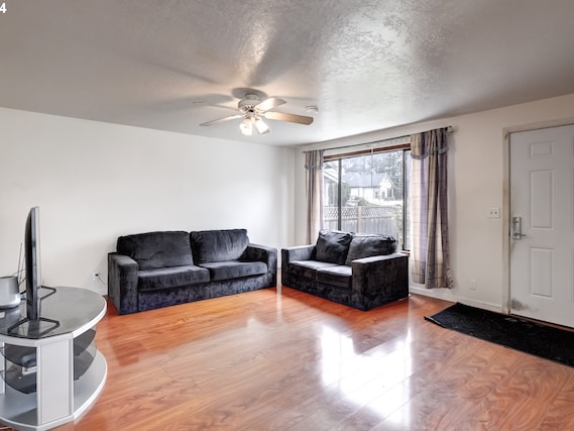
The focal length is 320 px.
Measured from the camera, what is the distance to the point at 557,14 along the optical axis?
6.16 ft

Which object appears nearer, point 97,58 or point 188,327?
point 97,58

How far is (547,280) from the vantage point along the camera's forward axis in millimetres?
3478

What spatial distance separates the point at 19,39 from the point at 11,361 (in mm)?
2060

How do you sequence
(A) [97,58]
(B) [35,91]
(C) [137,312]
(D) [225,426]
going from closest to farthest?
(D) [225,426], (A) [97,58], (B) [35,91], (C) [137,312]

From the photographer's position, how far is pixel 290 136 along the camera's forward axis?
5.18m

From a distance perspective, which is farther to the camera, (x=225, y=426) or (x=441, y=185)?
(x=441, y=185)

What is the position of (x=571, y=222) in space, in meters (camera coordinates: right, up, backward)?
(2.91, -0.07, -3.30)

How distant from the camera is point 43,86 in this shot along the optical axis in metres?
2.95

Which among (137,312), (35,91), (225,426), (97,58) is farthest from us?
(137,312)

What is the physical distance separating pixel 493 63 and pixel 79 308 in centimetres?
351

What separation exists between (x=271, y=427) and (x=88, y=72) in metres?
2.96

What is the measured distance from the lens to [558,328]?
10.8 feet

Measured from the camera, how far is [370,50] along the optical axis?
7.55ft

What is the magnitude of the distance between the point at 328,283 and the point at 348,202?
1884mm

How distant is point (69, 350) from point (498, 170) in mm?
4363

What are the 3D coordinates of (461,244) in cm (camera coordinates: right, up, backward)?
(220, -37, -407)

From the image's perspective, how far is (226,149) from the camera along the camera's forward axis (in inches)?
213

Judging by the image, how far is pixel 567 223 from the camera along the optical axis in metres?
3.33

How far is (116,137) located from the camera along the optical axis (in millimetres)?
4334

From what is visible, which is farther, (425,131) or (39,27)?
(425,131)

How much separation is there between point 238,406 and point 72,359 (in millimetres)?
1015

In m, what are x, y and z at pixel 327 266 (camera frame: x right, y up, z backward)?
(0.56, -0.71, -4.42)
